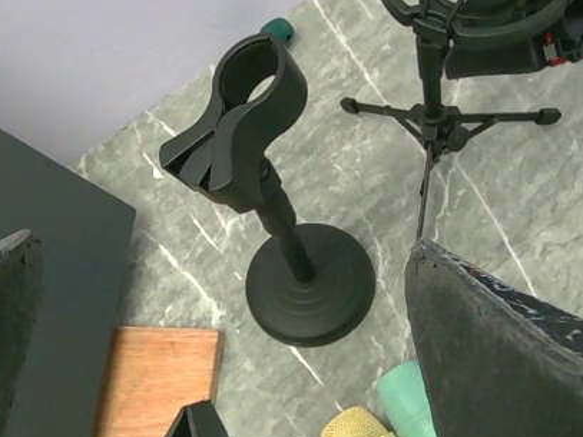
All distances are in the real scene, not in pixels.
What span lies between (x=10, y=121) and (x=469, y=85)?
46.0 centimetres

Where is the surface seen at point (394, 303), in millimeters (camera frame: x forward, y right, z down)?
(515, 83, 68)

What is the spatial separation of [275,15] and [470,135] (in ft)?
0.945

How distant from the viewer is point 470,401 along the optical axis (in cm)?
11.4

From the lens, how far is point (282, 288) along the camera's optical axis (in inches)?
20.60

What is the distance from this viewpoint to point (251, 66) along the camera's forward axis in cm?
35.4

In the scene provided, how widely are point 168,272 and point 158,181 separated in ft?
0.358

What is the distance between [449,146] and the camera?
55.7cm

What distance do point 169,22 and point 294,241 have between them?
1.034ft

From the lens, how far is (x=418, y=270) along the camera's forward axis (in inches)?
5.64

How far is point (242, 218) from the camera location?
58.9 centimetres

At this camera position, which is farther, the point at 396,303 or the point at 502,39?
the point at 396,303

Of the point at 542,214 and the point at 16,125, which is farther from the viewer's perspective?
the point at 16,125

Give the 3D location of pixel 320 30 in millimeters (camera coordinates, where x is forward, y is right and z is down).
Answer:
(695, 32, -214)

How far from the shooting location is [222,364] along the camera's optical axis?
519 millimetres

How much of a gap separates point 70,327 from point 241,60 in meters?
0.267

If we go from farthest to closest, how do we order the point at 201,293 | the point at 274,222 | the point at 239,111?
the point at 201,293, the point at 274,222, the point at 239,111

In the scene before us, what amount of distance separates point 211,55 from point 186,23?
55 millimetres

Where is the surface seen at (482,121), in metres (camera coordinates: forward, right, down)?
(0.579, 0.175, -0.091)

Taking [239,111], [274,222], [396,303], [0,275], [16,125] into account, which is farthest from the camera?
[16,125]

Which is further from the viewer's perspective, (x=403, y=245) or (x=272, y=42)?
(x=403, y=245)

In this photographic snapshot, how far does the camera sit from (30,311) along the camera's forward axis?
0.139 metres

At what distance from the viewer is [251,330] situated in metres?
0.530
